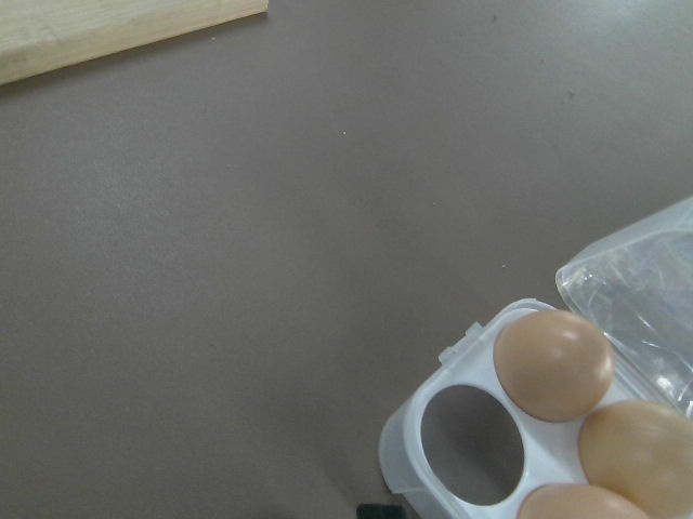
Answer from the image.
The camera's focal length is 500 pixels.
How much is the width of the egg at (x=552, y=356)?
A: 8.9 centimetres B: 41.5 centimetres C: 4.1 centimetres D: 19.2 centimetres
C
